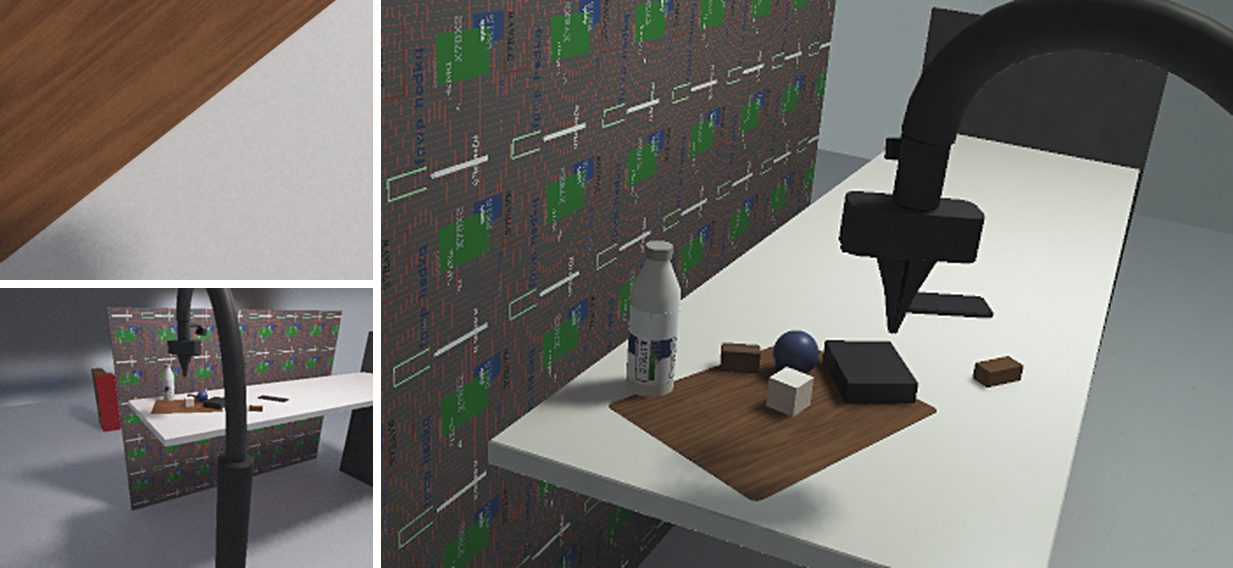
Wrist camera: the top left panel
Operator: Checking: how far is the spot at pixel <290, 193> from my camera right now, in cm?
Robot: Roughly 32 centimeters.
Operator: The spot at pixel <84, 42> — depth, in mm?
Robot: Roughly 312 millimeters.
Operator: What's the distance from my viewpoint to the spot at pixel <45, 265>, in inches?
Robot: Roughly 14 inches.
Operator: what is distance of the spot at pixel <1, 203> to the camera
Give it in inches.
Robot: Roughly 13 inches.
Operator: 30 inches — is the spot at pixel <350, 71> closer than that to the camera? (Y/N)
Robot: Y.
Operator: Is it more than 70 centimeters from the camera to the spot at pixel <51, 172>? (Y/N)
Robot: N.
